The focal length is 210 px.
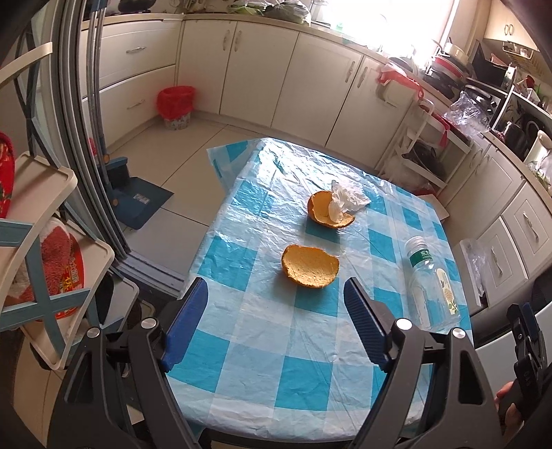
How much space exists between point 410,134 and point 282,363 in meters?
1.205

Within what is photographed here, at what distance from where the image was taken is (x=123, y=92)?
726 mm

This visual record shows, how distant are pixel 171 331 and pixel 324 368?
18.0 cm

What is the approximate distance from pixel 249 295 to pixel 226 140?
117.2 cm

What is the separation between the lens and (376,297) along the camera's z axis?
25.5cm

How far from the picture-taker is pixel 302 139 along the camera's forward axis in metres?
1.272

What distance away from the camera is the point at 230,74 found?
1039 millimetres

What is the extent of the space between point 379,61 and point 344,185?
3.257ft

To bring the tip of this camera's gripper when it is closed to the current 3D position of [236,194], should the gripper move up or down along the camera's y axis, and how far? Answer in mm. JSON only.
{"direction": "up", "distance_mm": 78}

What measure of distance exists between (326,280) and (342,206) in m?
0.140

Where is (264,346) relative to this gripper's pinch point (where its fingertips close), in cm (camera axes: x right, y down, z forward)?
(-1.0, 8.5, 5.3)

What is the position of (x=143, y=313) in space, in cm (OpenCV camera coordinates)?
(-38.4, 26.1, 49.9)

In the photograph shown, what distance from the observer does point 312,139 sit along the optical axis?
1.253m

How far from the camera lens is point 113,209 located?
2.018ft

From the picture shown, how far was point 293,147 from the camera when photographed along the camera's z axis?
43.4cm

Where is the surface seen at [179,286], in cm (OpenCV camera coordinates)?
(-29.6, 19.4, 60.2)

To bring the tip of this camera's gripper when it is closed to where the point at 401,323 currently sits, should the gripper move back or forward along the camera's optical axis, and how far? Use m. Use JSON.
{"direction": "back", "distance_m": 0.062}

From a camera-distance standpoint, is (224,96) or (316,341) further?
(224,96)

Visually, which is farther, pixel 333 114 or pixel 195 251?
pixel 333 114

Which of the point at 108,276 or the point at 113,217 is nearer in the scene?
the point at 108,276

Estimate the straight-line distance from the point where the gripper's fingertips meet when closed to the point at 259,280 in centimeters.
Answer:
10.6

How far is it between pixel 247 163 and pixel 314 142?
104.5 centimetres

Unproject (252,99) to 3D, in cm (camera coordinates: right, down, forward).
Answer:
(-13.2, -77.0, 114.3)

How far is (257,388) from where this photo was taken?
154mm

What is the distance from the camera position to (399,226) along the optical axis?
369 mm

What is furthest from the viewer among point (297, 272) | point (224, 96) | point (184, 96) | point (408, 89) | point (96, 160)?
point (224, 96)

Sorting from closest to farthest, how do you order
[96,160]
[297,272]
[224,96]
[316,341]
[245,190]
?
[316,341] → [297,272] → [245,190] → [96,160] → [224,96]
